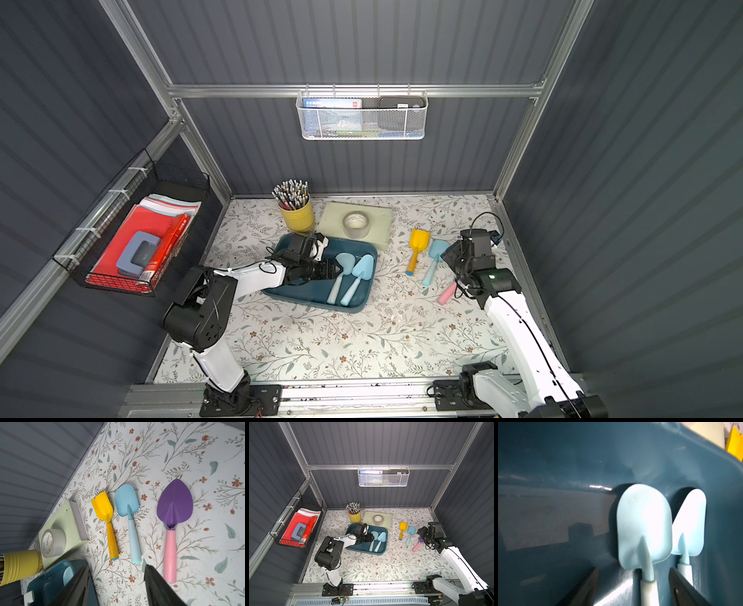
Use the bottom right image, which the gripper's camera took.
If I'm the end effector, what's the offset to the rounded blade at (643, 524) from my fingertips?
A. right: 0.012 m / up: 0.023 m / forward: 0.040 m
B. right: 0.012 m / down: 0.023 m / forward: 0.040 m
A
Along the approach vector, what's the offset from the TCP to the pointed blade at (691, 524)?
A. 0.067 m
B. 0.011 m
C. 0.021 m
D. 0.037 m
A
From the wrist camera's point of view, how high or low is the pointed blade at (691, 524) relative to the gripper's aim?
Up: 0.006 m
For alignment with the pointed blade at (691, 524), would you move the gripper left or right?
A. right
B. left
A
